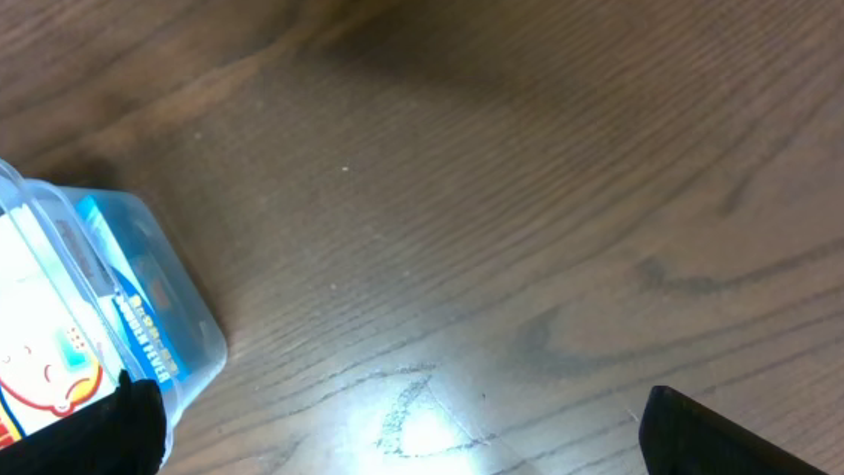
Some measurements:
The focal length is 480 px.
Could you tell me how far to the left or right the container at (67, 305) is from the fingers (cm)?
Left by 13.4 cm.
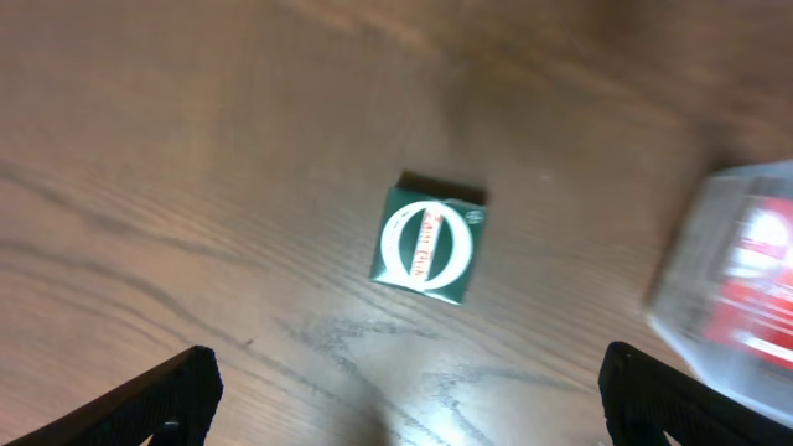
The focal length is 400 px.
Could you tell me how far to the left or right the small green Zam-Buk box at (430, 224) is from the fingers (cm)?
Right by 2.0 cm.
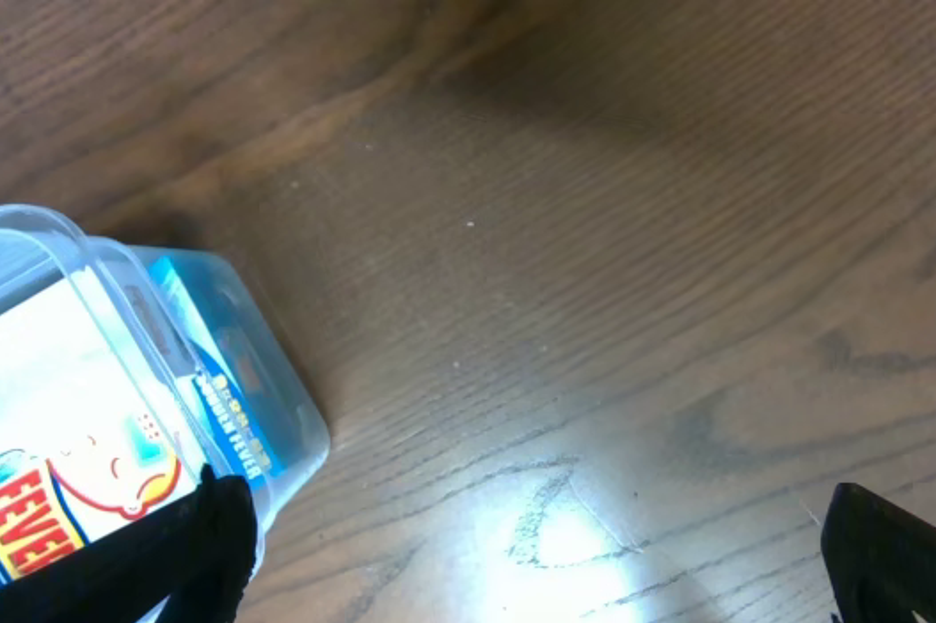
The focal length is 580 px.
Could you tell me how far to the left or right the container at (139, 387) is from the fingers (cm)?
Left by 13.7 cm.
